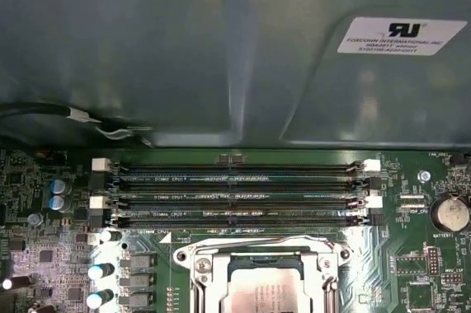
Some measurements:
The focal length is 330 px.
### Taking depth into account, what's the distance between the coin cell battery at (448, 214) and the motherboard at (407, 268)? Measure in inches. Just the number.
1.6

### Hey, how wide's the coin cell battery at (448, 214)? Measure in inches. Just the number.
0.9

### What's the range from the camera to the motherboard at (407, 268)? Measure in inches. Just the number.
7.7

### Give me the range from the camera to the coin cell battery at (448, 214). Measure in inches. Just the number.
7.7

